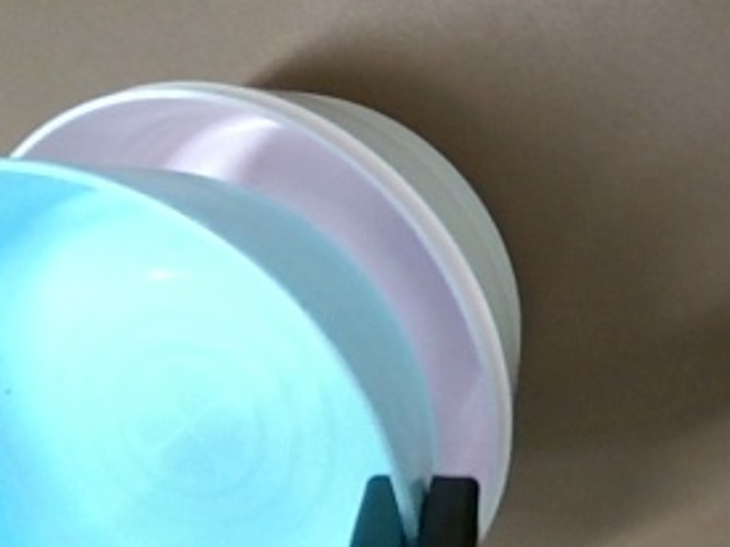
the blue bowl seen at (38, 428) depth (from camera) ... 0.211 meters
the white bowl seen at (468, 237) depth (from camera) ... 0.212 meters
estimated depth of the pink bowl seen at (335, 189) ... 0.222 meters
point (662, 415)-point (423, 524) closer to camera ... point (423, 524)
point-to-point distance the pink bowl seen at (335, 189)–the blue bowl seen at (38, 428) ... 0.074 meters
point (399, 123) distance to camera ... 0.234 meters
